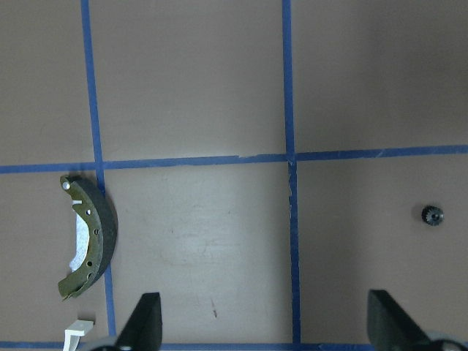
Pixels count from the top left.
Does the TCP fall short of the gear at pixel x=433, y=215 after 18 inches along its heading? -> no
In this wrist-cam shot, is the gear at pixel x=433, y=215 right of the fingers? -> yes
